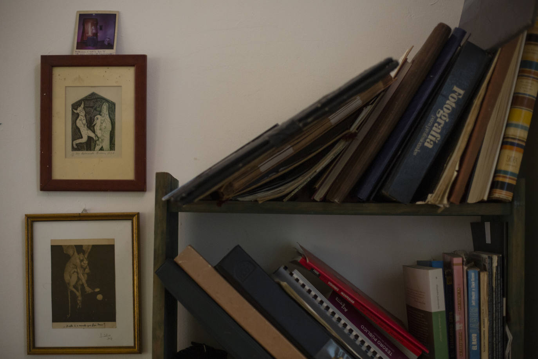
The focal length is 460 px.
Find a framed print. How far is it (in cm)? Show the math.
Position in the image: (82, 283)
Opposite edges: (82, 213), (83, 352)
Size in pixels = sqrt((83 - 82)^2 + (352 - 213)^2) = 139 px
True size: about 29.2 cm
Distance from the camera = focal length * true size / size in pixels = 460 * 29.2 / 139 = 96.6 cm
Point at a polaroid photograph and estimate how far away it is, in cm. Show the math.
Position in the image: (96, 33)
Opposite edges: (78, 54), (113, 11)
Size in pixels = sqrt((113 - 78)^2 + (54 - 11)^2) = 55 px
True size: about 12.0 cm
Distance from the camera = focal length * true size / size in pixels = 460 * 12.0 / 55 = 100.4 cm
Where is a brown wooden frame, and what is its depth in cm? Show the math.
Position in the image: (31, 286)
Opposite edges: (78, 214), (84, 353)
Size in pixels = sqrt((84 - 78)^2 + (353 - 214)^2) = 139 px
True size: about 29.1 cm
Distance from the camera = focal length * true size / size in pixels = 460 * 29.1 / 139 = 96.3 cm
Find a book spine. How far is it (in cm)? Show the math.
Position in the image: (389, 115)
Opposite edges: (334, 202), (446, 24)
Size in pixels = sqrt((446 - 334)^2 + (202 - 24)^2) = 210 px
True size: about 36.0 cm
Distance from the camera = focal length * true size / size in pixels = 460 * 36.0 / 210 = 78.9 cm
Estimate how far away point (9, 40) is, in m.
1.009
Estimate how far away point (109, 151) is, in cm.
97.4
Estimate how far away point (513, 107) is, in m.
0.766
